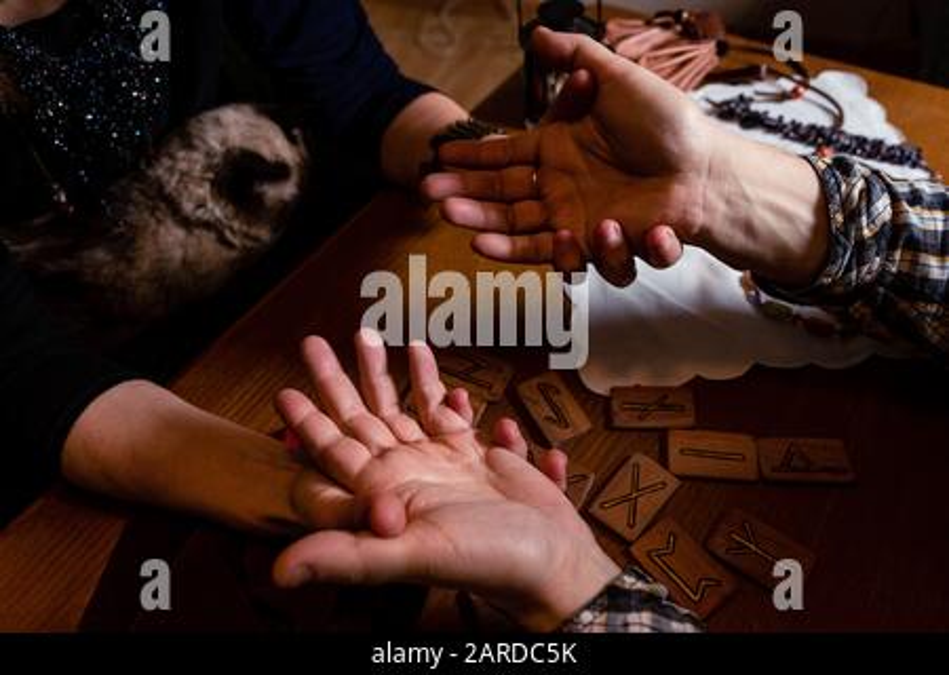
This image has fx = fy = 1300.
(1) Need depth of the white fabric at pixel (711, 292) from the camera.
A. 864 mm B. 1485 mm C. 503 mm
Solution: A. 864 mm
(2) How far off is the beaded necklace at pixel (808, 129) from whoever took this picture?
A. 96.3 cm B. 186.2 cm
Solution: A. 96.3 cm
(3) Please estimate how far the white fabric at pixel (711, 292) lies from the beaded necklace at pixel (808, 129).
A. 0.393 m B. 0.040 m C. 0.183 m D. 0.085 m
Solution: C. 0.183 m
